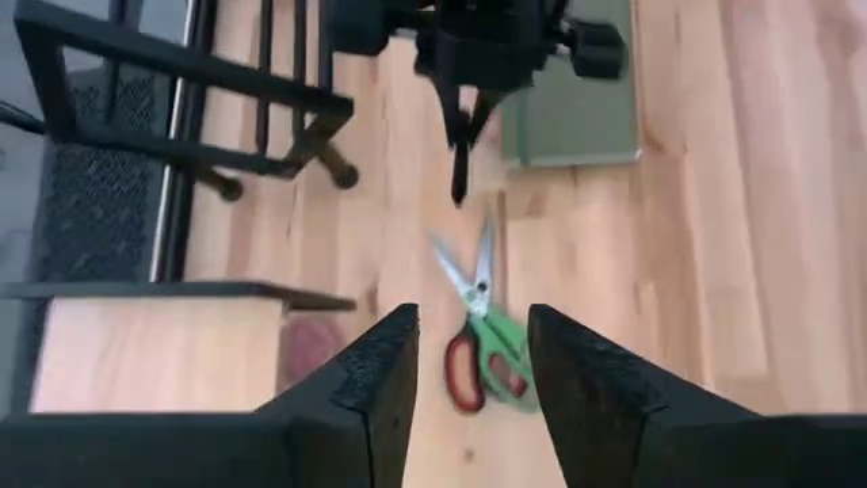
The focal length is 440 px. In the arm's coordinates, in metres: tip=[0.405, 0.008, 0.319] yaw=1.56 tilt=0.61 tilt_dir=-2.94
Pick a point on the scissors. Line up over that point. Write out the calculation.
Scissors: pixel (477, 338)
Spot straight below the gripper: (500, 349)
Error right in the picture ≈ -0.020 m
Error up in the picture ≈ 0.011 m
Picture right, in the arm's axes = (cos(yaw), sin(yaw)) = (cos(1.56), sin(1.56)) = (0.011, 1.000)
Picture up, in the arm's axes = (-sin(yaw), cos(yaw)) = (-1.000, 0.011)
Move = error right × picture right + error up × picture up = -0.020 × (0.011, 1.000) + 0.011 × (-1.000, 0.011) = (-0.011, -0.020) m
New position = tip + move = (0.405, 0.008) + (-0.011, -0.020) = (0.394, -0.012) m
Length of the move = √((-0.011)² + (-0.020)²) = 0.023 m
Lined up before the move (within 0.02 m)? 0.023 ≥ 0.02, so no
